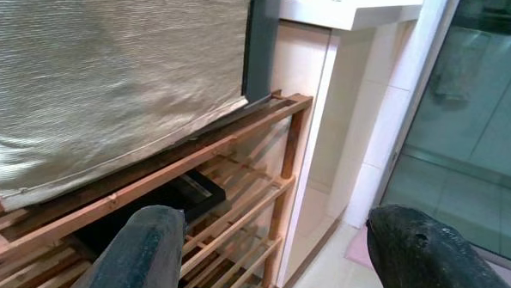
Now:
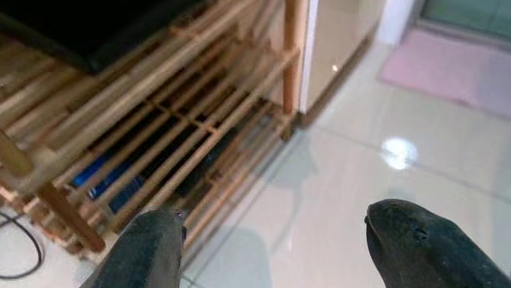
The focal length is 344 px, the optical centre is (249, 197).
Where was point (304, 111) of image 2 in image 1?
[280, 286]
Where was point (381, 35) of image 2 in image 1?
[349, 218]
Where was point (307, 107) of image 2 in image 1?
[283, 283]
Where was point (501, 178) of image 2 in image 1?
out of view
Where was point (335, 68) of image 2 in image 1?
[309, 248]
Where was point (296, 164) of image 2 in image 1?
out of view
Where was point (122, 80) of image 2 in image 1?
hidden
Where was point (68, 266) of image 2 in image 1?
out of view
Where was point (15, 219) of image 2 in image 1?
out of view
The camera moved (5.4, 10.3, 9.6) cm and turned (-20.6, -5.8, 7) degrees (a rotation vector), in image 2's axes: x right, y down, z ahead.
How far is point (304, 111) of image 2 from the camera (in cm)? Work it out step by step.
Same point in image 1: (280, 286)
Lens distortion: small
Corrected for the turn = (280, 286) rotated by (20.6, 5.8, -7) degrees = (318, 154)
Shift in y = 154 - 111 = 43 px
Pixels from centre = 154 - 197 = -43 px
Depth = (focal length * move down - pixels from centre * move ahead) / shift = (344 * 10.3 - (-43) * 9.6) / 43 = (3543.2 - (-412.8)) / 43 = 3956 / 43 = 92.0 cm
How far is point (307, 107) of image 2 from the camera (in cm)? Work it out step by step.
Same point in image 1: (283, 283)
Lens distortion: small
Corrected for the turn = (283, 283) rotated by (20.6, 5.8, -7) degrees = (320, 151)
Shift in y = 151 - 107 = 44 px
Pixels from centre = 151 - 197 = -46 px
Depth = (focal length * move down - pixels from centre * move ahead) / shift = (344 * 10.3 - (-46) * 9.6) / 44 = (3543.2 - (-441.6)) / 44 = 3984.8 / 44 = 90.6 cm
